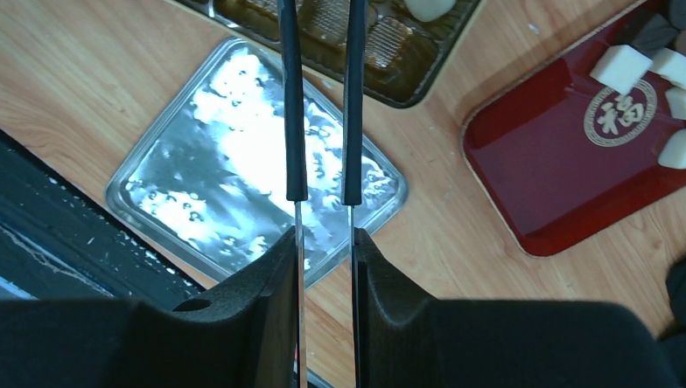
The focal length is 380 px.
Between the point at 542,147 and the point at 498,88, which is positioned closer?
the point at 498,88

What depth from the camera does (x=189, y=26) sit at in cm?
25.1

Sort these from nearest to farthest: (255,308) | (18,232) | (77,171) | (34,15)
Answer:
(255,308) < (34,15) < (77,171) < (18,232)

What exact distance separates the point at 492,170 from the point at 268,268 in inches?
10.27

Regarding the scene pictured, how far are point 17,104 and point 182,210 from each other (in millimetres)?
136

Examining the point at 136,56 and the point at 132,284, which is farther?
the point at 132,284

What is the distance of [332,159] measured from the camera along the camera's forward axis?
0.301 metres

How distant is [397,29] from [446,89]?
6.1 cm

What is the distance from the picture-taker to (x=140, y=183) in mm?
302

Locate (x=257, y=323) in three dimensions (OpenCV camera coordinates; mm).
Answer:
(-16, 25, 73)

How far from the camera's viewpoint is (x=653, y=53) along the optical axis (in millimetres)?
257

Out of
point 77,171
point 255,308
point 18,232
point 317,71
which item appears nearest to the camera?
point 255,308

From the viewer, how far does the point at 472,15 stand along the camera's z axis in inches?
8.09

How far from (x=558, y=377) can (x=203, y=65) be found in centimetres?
27.9

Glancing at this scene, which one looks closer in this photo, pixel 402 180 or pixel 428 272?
pixel 402 180

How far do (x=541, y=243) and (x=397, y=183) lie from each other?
0.150m

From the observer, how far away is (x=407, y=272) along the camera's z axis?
36.4cm

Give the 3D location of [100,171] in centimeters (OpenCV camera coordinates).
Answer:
(-19.4, -1.8, 29.8)

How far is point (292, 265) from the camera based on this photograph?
0.384ft

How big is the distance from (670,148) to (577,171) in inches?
2.86

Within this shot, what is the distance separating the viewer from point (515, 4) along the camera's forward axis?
0.255 m

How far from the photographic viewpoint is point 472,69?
27.5 cm

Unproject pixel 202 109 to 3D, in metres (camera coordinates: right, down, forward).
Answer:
(-0.104, -0.062, 0.276)
